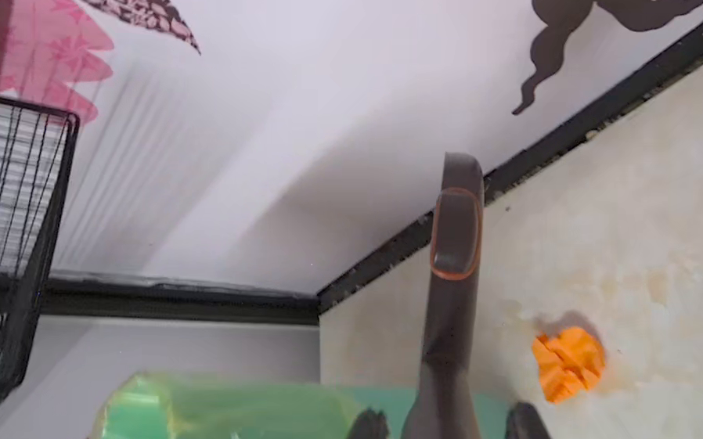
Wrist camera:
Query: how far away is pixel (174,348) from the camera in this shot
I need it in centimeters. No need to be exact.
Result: 72 cm.
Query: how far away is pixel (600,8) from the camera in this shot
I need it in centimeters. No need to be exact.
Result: 34 cm.
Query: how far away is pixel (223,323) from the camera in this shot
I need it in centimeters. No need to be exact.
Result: 76 cm.
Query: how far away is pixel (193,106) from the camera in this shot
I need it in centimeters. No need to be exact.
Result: 43 cm.
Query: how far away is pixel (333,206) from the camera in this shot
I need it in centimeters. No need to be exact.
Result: 58 cm.
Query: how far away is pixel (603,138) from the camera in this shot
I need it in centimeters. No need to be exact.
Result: 38 cm.
